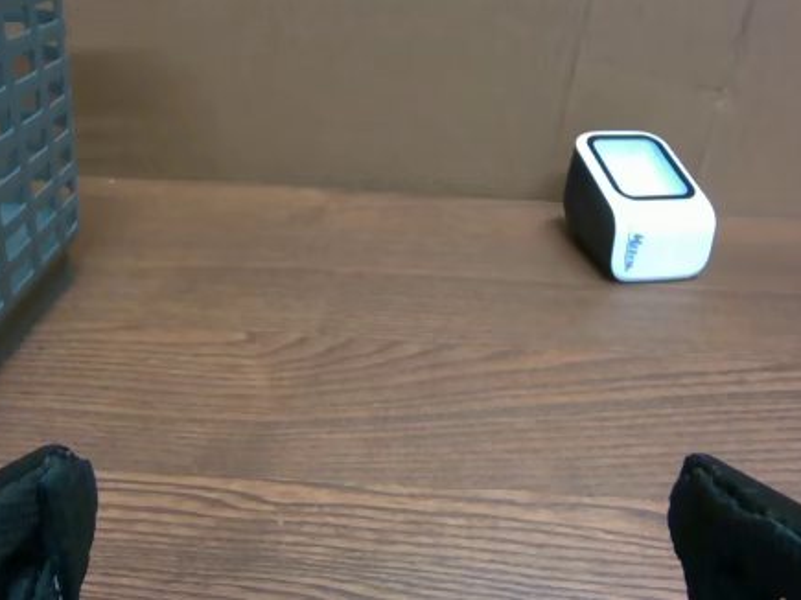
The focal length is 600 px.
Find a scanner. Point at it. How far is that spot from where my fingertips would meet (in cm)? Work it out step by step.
Where the fingertips would meet: pixel (369, 481), depth ≈ 9.5 cm
Scanner: pixel (638, 208), depth ≈ 46.6 cm
Forward = object depth - fingertip depth = 46.6 - 9.5 = 37.1 cm
Right of the fingertips ≈ 20.6 cm
Down from the fingertips ≈ -8.1 cm
Straight-line distance = sqrt(forward^2 + right^2 + down^2) = sqrt(37.1^2 + 20.6^2 + (-8.1)^2) = 43.2 cm
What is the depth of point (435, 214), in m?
0.583
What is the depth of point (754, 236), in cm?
57.5
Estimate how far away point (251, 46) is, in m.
0.579
